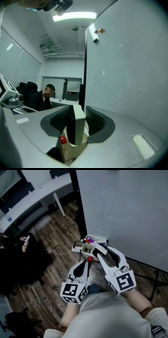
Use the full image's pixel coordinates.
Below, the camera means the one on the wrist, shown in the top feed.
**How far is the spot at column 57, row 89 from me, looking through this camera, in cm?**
I'd estimate 210.2 cm.

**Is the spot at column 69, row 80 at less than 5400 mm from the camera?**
yes

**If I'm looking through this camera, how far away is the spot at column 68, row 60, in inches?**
About 88.0 in from the camera.

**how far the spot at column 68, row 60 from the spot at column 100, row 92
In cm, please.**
Close to 250.9 cm.

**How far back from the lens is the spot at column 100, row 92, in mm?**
169 mm from the camera.

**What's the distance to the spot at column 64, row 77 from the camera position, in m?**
2.103 m from the camera.

